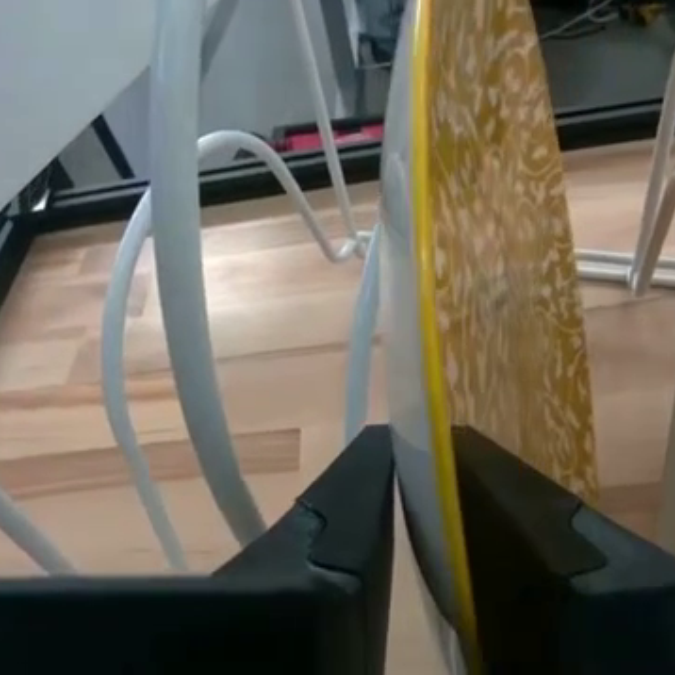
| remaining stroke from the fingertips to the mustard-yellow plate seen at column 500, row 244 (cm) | 5 |
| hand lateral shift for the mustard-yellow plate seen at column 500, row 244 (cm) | right by 2 |
